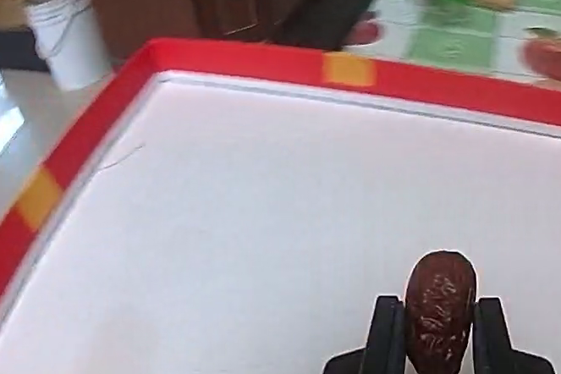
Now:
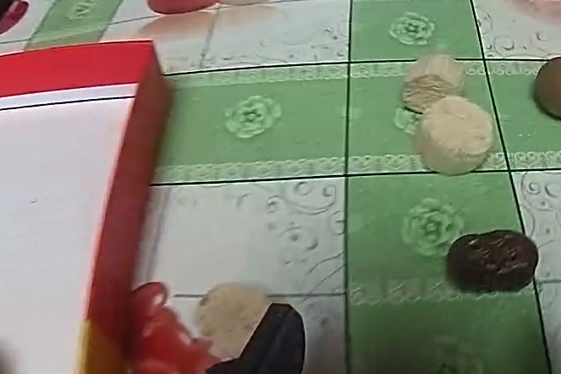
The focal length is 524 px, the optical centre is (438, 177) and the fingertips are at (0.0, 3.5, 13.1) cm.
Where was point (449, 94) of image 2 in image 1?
out of view
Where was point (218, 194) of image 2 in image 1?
out of view
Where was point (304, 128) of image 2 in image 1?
out of view
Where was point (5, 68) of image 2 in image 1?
[446, 83]
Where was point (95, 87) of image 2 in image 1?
[541, 124]
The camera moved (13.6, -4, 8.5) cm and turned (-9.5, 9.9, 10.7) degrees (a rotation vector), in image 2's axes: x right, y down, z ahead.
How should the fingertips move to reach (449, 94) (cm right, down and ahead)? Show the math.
In image 1: out of view, so can't triangulate
Depth by eye ≈ 19.0 cm
Right of the camera = (x − centre x) × depth / focal length = (449 − 438) × 19.0 / 524 = 0.4 cm
Down from the camera = (y − centre y) × depth / focal length = (94 − 177) × 19.0 / 524 = -3.0 cm
Offset = (right, down, depth) − fingertips = (0.4, -3.0, 19.0) − (0.0, 3.5, 13.1) = (0.4, -6.5, 5.9) cm
Between the fingers? no
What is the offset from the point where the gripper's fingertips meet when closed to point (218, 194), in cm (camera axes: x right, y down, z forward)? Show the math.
In image 1: out of view, so can't triangulate
Depth by eye ≈ 17.4 cm
Right of the camera ≈ -7.8 cm
Down from the camera ≈ 0.6 cm
Offset = (right, down, depth) − fingertips = (-7.8, 0.6, 17.4) − (0.0, 3.5, 13.1) = (-7.8, -2.9, 4.3) cm
Between the fingers? no
